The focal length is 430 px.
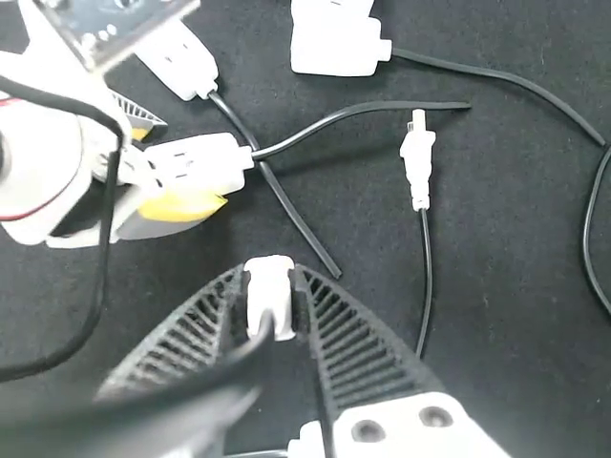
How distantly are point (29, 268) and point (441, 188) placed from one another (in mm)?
228

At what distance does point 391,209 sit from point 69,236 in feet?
0.502

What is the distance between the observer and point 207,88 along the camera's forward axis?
0.822 feet

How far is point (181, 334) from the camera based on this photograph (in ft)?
0.324

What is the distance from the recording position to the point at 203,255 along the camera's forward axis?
9.16 inches

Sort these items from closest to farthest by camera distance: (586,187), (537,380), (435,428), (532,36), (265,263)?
1. (435,428)
2. (265,263)
3. (537,380)
4. (586,187)
5. (532,36)

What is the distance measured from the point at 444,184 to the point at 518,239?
0.152 feet

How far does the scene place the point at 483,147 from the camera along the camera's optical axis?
23.8cm

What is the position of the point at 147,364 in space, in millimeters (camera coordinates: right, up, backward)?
(-31, -29, -90)

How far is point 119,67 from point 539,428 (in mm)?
300

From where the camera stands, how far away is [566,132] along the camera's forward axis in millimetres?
238

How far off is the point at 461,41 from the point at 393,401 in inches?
9.36

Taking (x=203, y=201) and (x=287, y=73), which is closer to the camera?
(x=203, y=201)

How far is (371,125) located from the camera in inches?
9.69

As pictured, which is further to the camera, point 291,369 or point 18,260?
point 18,260

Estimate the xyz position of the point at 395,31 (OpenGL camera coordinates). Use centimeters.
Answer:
(5.8, 11.5, -26.1)

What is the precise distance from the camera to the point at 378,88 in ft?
0.827

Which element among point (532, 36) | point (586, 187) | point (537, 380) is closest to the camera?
point (537, 380)

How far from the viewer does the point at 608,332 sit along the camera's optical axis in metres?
0.209

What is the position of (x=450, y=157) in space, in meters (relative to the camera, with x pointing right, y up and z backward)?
(0.082, 0.035, -0.238)

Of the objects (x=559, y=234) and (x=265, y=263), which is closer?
(x=265, y=263)

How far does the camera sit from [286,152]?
9.67 inches

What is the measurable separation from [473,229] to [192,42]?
7.29 inches
